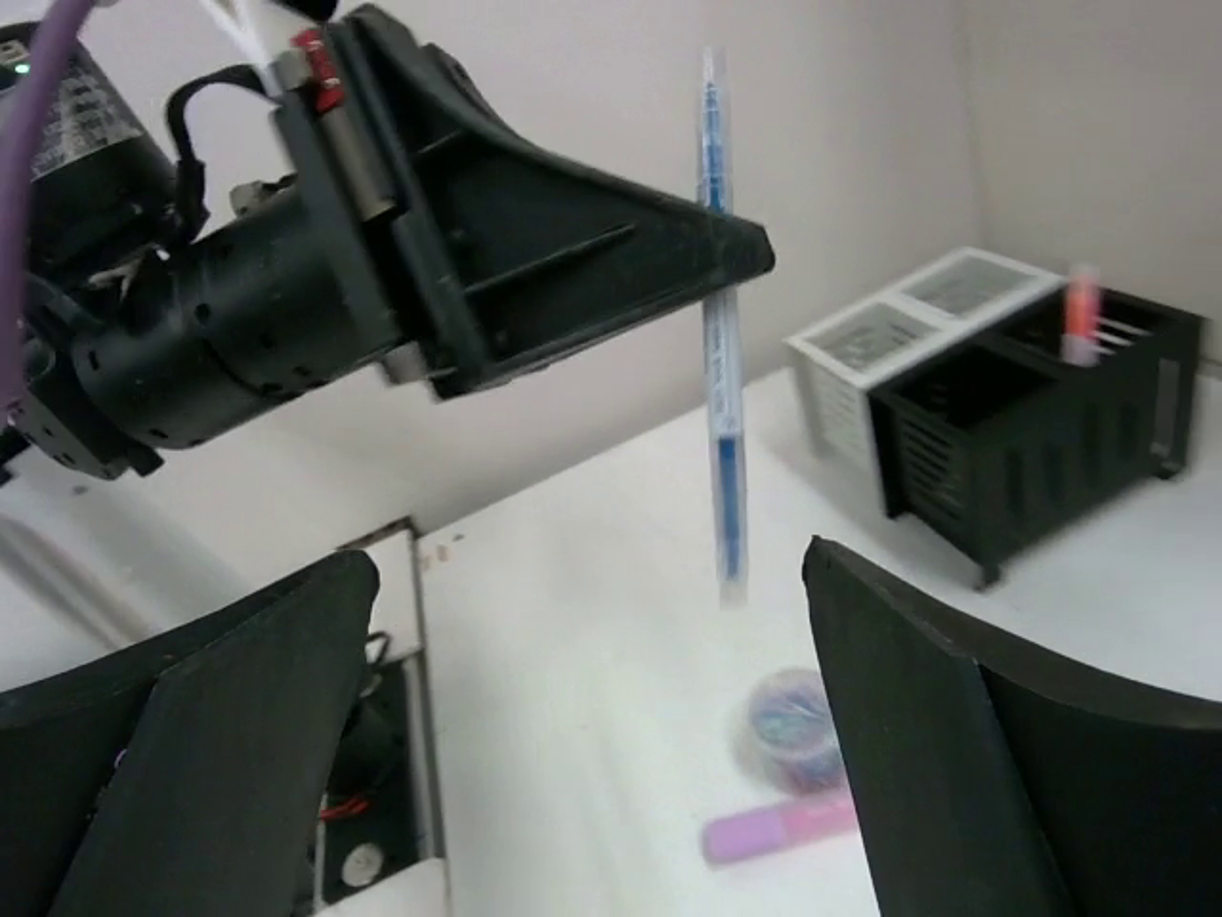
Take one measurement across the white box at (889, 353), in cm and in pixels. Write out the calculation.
Physical size ≈ 21.7 cm
Edges: (813, 448), (976, 248)
Size in pixels = √((976 - 813)² + (448 - 248)²) = 258 px
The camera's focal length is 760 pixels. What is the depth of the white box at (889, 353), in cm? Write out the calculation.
Depth = focal length · physical size / size in pixels = 760 · 21.7 / 258 = 63.9 cm
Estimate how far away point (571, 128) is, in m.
0.71
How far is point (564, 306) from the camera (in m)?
0.20
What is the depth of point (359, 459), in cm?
80.9
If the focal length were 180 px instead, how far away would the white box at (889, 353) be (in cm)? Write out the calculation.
Depth = focal length · physical size / size in pixels = 180 · 21.7 / 258 = 15.1 cm
